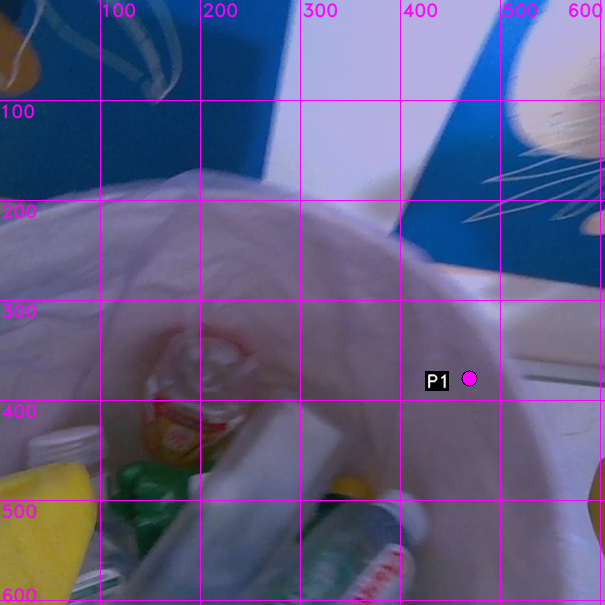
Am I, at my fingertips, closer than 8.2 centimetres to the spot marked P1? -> no
